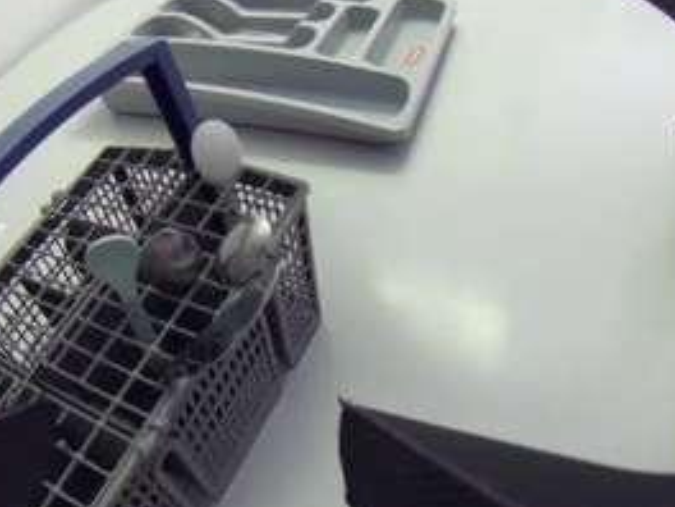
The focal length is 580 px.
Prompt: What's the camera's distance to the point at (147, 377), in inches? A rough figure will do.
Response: Its depth is about 10 in.

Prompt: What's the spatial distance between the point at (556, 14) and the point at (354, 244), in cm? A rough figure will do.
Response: Roughly 48 cm.

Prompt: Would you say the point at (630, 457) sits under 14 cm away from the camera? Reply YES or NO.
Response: NO

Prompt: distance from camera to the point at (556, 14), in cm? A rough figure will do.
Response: Around 69 cm.

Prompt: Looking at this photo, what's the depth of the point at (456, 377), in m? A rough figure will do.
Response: Roughly 0.36 m.

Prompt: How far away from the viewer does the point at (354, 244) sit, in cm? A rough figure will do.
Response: Looks like 44 cm.

